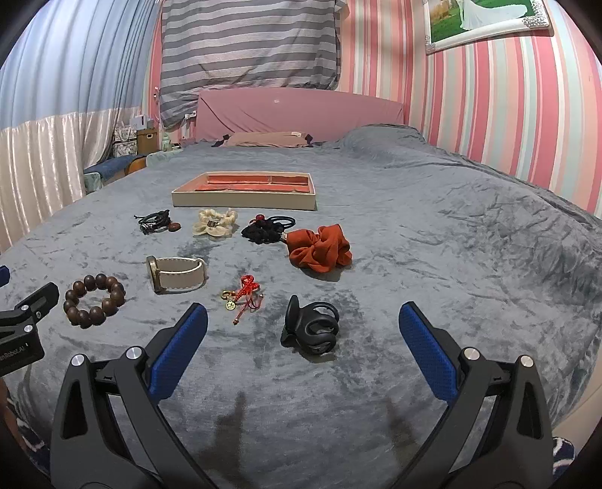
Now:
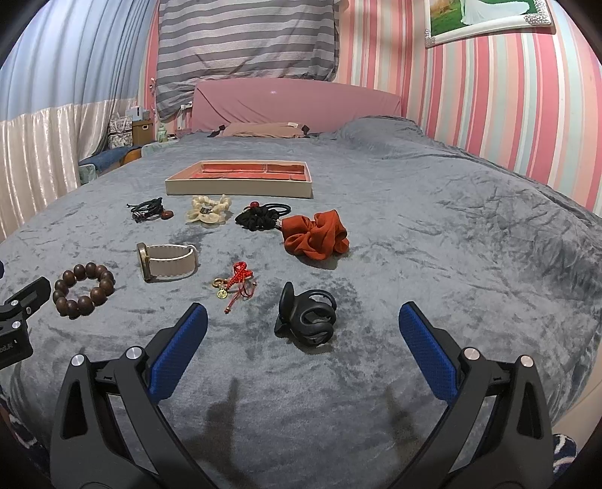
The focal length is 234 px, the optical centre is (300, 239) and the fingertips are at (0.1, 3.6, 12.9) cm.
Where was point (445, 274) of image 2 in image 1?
[445, 284]
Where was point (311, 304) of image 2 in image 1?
[316, 316]
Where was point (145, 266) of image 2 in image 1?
[155, 278]
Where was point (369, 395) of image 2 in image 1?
[369, 401]
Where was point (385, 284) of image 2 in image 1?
[387, 295]
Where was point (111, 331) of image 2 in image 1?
[124, 341]
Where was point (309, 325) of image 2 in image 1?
[314, 336]
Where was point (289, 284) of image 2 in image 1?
[294, 297]
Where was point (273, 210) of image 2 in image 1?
[278, 223]
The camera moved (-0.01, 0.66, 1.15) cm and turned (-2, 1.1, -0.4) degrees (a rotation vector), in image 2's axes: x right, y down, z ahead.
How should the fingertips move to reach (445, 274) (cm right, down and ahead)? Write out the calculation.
Match in image 1: (445, 284)
Lens distortion: too large to triangulate
Depth by eye ≈ 27.7 cm
Right of the camera ≈ 20.1 cm
Down from the camera ≈ 4.9 cm
From the fingertips = (right, down, depth) - fingertips = (20.1, 4.9, 27.7) - (0.1, 3.6, 12.9) = (20.0, 1.3, 14.8) cm
Between the fingers? no
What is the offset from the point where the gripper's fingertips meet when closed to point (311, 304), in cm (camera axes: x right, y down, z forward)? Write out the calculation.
Match in image 1: (316, 316)
Lens distortion: small
With the camera's turn undone = (316, 316) rotated by (2, -1.1, 0.4) degrees = (311, 307)
Shift in y = 307 - 304 = 3 px, too small to triangulate
Depth by eye ≈ 17.5 cm
Right of the camera ≈ 0.9 cm
Down from the camera ≈ 5.0 cm
From the fingertips = (right, down, depth) - fingertips = (0.9, 5.0, 17.5) - (0.1, 3.6, 12.9) = (0.8, 1.4, 4.6) cm
Between the fingers? no
